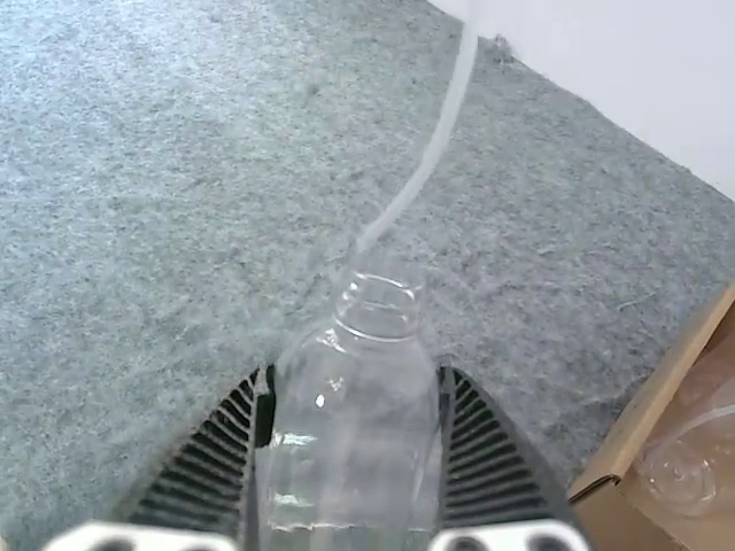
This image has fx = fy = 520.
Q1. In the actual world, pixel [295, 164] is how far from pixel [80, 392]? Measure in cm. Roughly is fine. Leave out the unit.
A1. 20

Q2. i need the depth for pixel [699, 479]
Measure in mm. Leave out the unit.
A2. 266

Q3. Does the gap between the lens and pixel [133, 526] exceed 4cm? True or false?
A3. True.

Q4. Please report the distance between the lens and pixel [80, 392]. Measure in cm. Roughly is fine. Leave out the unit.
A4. 25

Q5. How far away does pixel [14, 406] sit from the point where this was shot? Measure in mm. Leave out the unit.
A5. 240

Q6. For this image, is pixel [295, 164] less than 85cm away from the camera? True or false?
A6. True.

